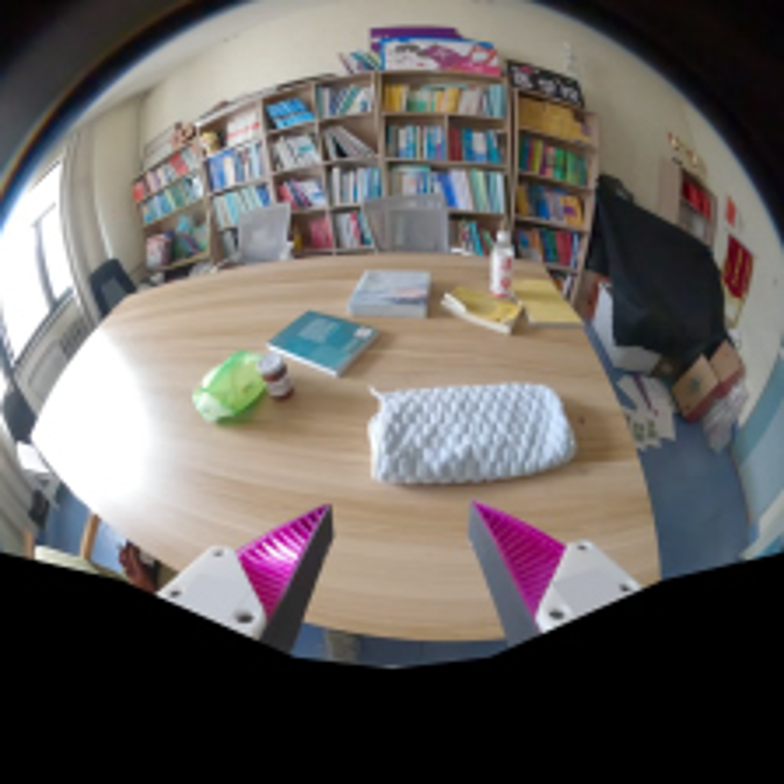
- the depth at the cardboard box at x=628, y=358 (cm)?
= 154.6
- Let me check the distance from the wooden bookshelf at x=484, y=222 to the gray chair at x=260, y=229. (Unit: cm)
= 161.5
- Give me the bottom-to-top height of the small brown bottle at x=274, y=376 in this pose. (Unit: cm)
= 9.2
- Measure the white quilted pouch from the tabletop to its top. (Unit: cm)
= 5.0
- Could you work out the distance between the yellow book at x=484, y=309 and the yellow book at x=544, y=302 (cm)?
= 21.6
